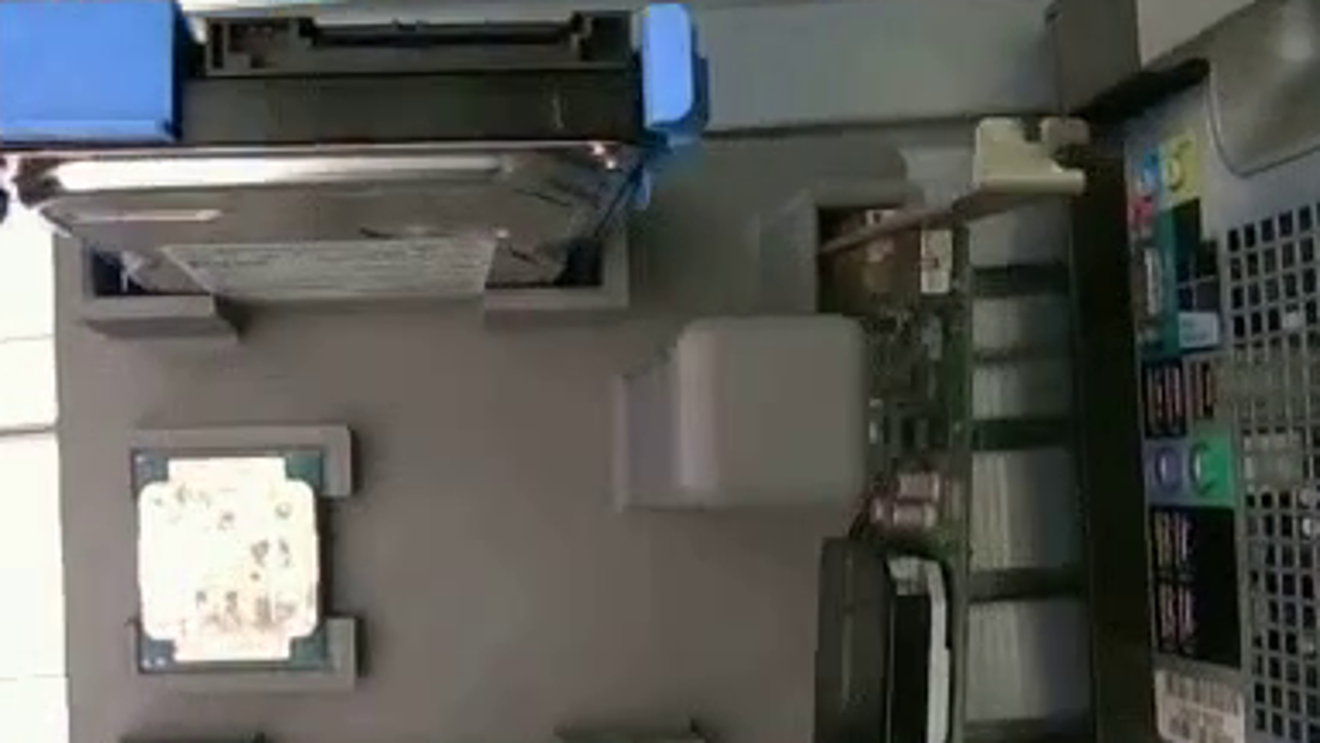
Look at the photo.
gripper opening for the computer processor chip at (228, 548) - 4 cm
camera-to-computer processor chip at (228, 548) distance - 33 cm
